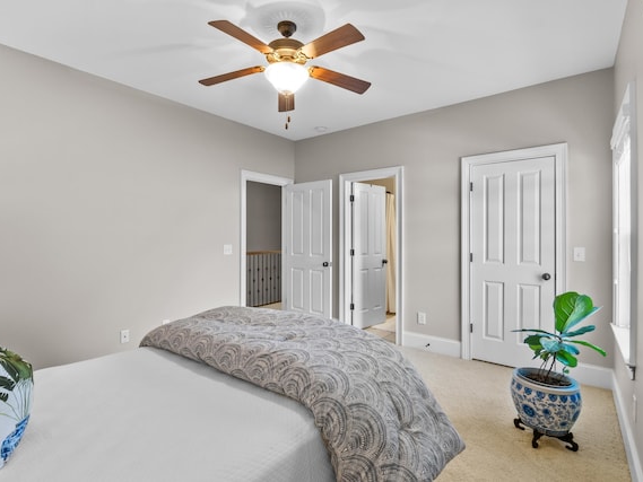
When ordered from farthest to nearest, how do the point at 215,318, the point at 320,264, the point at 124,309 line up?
the point at 320,264
the point at 124,309
the point at 215,318

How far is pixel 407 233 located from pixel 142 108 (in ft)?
9.80

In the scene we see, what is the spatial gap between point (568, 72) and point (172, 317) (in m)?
4.23

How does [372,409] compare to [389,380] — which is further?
[389,380]

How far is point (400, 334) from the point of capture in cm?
416

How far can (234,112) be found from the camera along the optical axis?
3.94 meters

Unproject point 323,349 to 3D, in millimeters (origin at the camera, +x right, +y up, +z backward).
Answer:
(9, -481, -1604)

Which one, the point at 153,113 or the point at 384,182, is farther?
the point at 384,182

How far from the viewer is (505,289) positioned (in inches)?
137

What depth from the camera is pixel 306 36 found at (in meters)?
2.47

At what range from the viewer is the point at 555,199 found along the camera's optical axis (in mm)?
3224

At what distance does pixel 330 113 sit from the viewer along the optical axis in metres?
3.99

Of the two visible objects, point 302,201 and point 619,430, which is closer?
point 619,430

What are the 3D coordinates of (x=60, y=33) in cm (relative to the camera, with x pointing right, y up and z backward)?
(-177, 141, -242)

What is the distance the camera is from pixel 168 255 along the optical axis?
142 inches

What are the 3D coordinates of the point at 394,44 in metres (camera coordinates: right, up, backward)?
(0.52, 1.40, -2.58)

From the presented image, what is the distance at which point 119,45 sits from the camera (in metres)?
2.58

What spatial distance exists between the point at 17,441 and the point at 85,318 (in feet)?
7.34

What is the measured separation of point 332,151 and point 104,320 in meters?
3.19

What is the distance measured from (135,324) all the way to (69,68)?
225 centimetres

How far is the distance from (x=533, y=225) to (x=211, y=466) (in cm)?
332

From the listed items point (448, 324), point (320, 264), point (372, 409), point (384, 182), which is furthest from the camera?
point (384, 182)

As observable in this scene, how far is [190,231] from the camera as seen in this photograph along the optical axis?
12.4 feet
